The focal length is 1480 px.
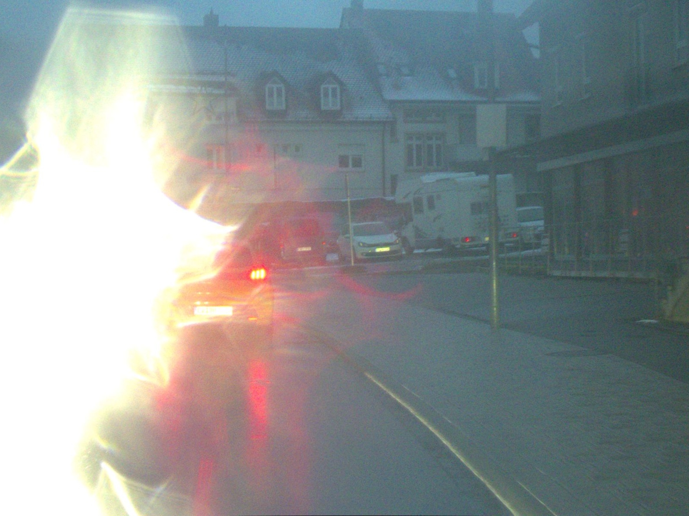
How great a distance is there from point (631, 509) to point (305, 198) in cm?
6726

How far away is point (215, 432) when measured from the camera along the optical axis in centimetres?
1919

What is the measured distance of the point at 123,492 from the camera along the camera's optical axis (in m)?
8.66

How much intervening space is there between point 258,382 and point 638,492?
1140 cm

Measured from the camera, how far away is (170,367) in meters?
19.1

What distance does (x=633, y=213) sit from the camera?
35172mm

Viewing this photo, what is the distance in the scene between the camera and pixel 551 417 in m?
11.5

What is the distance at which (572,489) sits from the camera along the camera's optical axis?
332 inches

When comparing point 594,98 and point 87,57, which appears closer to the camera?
point 594,98

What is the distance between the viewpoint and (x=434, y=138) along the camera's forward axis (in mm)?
78233

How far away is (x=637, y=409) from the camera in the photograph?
11806 mm

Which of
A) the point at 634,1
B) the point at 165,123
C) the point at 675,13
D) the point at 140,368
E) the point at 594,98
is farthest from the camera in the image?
the point at 165,123

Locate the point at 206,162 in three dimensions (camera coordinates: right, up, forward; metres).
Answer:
(-6.84, 4.71, 73.09)

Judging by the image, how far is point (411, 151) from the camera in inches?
3067

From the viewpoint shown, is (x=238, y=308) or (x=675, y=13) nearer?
(x=238, y=308)

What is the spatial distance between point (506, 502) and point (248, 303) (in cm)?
1108

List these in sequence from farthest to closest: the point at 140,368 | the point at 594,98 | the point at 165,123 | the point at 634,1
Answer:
the point at 165,123
the point at 594,98
the point at 634,1
the point at 140,368

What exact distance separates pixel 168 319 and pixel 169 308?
144mm

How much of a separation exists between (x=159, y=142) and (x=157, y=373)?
179 feet

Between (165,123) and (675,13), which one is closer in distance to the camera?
(675,13)

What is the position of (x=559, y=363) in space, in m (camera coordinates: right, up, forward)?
(2.26, -1.10, 15.51)

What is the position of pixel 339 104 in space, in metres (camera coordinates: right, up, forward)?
(-0.27, 7.84, 75.55)

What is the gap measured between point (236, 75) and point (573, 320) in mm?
55665
